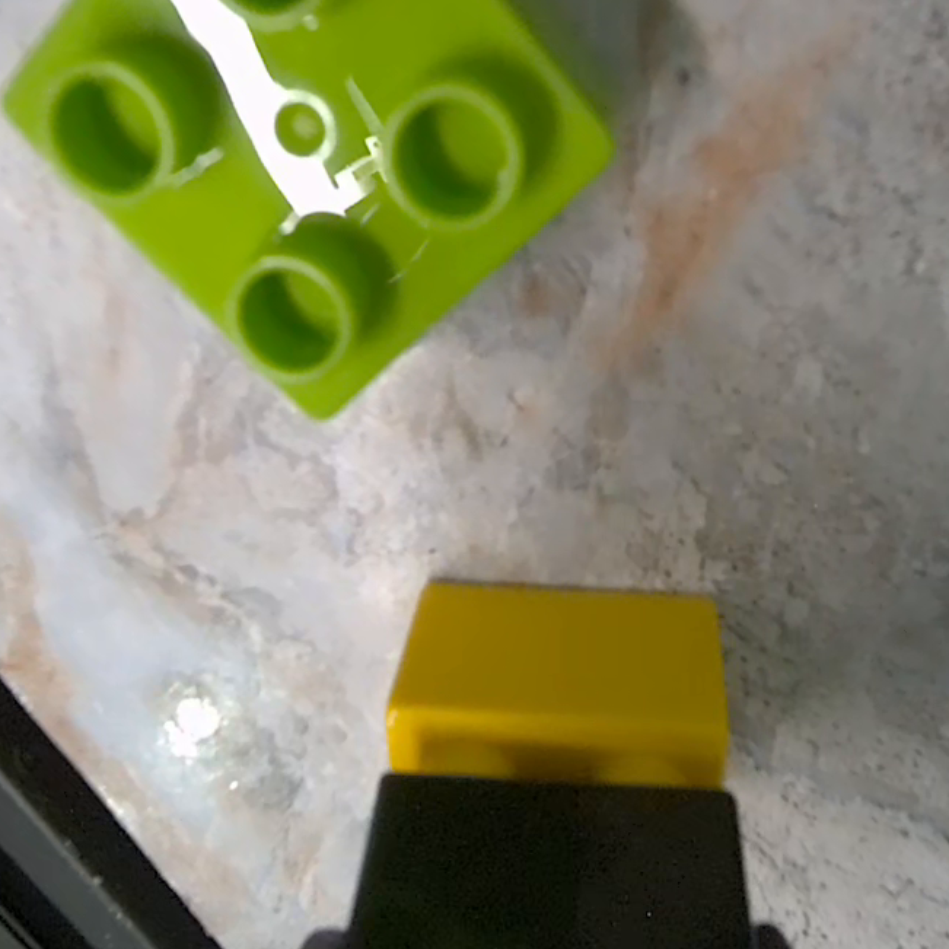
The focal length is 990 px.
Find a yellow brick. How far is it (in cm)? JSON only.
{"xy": [556, 685], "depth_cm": 9.3}
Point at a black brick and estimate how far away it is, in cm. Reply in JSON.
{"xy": [550, 917], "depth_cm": 7.7}
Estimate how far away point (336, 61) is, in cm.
6.3
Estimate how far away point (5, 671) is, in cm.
11.7
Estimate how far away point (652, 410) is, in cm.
9.5
